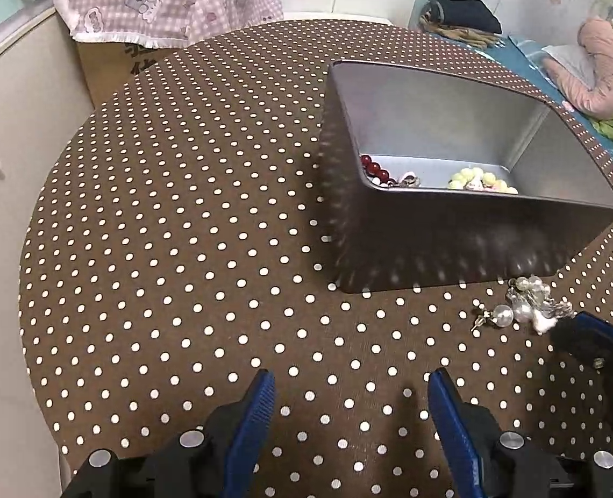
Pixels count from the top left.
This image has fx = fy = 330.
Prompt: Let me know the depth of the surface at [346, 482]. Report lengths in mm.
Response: 106 millimetres

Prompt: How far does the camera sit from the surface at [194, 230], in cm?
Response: 17.1 centimetres

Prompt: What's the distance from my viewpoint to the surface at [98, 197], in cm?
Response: 18.6 centimetres

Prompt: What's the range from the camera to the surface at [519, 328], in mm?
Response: 145 millimetres

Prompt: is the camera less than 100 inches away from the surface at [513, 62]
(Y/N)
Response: Y

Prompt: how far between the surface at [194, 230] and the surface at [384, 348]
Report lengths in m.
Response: 0.113 metres

